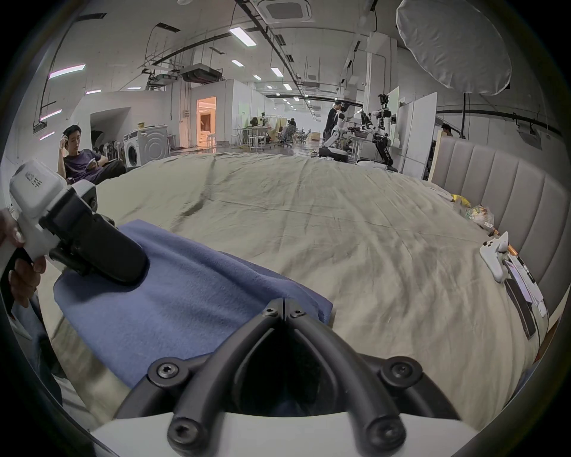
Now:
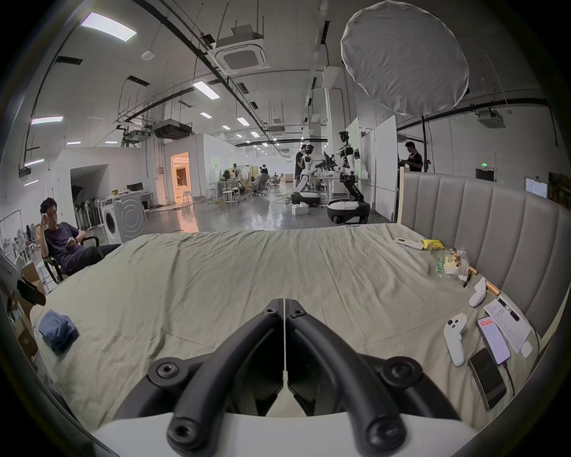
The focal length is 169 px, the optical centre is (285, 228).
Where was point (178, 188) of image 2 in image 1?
[201, 133]
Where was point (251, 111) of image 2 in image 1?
[287, 63]
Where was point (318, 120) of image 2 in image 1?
[355, 83]
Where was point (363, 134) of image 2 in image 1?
[401, 104]
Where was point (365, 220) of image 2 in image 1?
hidden
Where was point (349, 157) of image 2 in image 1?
[385, 119]
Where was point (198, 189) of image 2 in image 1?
[223, 134]
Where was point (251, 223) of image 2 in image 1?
hidden
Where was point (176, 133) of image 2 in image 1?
[205, 77]
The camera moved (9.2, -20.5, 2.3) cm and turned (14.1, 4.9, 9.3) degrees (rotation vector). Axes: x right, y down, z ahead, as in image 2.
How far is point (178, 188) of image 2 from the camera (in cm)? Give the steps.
Same point in image 1: (201, 133)
Lens distortion: too large to triangulate
Depth by eye ≈ 647.8 cm
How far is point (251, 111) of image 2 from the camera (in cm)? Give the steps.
Same point in image 1: (287, 63)
Lens distortion: too large to triangulate
Depth by eye ≈ 639.7 cm
